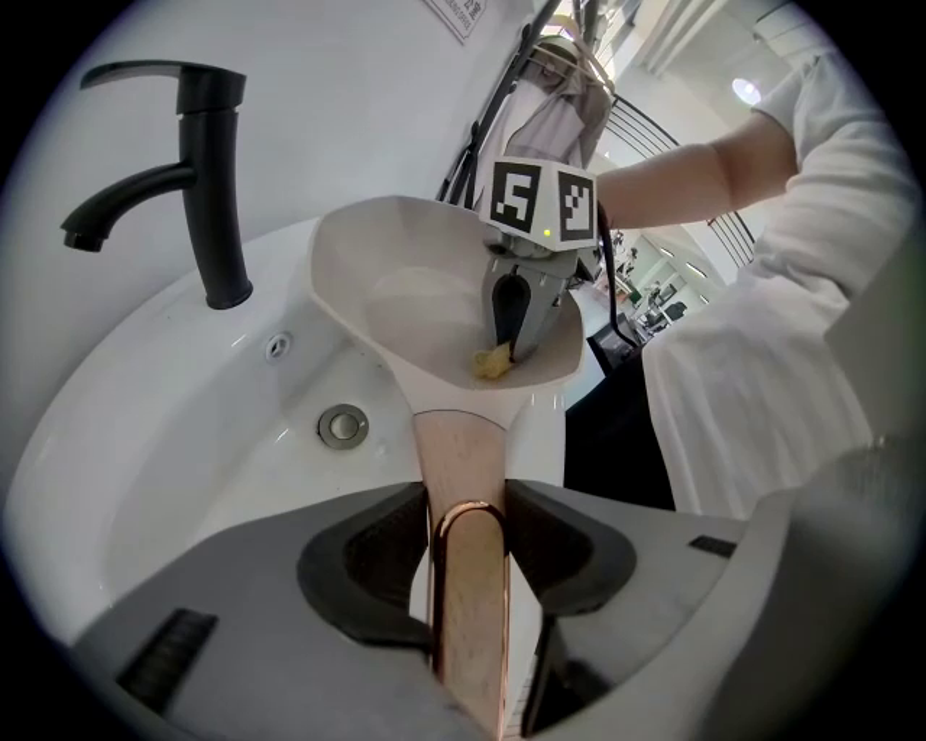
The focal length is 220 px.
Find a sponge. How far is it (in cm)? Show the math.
Position in the image: (495, 362)
Endpoints: (473, 370), (509, 358)
Apparent size = √((509 − 473)² + (370 − 358)²) = 38 px
Actual size ≈ 4.1 cm
Depth = focal length × actual size / apparent size = 220 × 4.1 / 38 = 23.7 cm
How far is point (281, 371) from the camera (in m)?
0.18
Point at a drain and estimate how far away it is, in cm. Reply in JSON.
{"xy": [343, 424], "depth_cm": 24.5}
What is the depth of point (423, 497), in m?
0.09
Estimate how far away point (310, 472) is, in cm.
19.8
